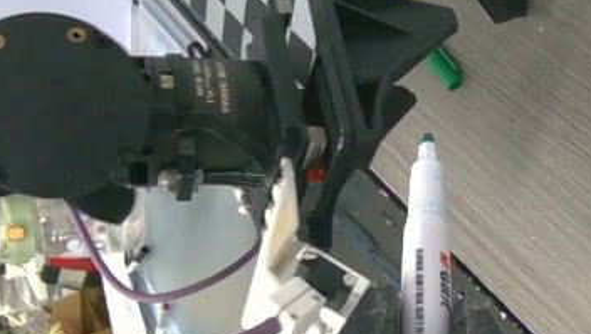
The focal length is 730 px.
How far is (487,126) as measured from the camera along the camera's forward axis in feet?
1.461

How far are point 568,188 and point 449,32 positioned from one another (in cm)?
11.8

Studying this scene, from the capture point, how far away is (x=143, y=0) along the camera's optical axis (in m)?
0.908

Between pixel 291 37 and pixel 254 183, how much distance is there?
0.071m

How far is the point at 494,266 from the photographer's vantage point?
0.460m

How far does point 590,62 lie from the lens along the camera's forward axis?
36.9 centimetres

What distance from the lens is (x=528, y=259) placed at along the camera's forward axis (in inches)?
17.01

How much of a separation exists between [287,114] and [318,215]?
5.2 centimetres

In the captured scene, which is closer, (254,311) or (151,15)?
(254,311)

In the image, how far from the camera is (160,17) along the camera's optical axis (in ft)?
2.859

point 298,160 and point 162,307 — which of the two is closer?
point 298,160

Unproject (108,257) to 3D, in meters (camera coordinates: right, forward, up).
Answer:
(-0.259, 1.102, -0.132)

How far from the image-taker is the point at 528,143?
1.367ft

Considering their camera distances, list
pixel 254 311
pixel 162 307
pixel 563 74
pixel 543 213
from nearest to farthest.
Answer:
pixel 254 311 → pixel 563 74 → pixel 543 213 → pixel 162 307

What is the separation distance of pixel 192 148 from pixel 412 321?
0.666 feet

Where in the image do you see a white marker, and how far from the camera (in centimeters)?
(422, 277), 13.7 centimeters

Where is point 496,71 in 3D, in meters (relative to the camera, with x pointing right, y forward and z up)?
(0.122, 0.432, 0.059)

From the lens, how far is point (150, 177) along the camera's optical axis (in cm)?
32.2
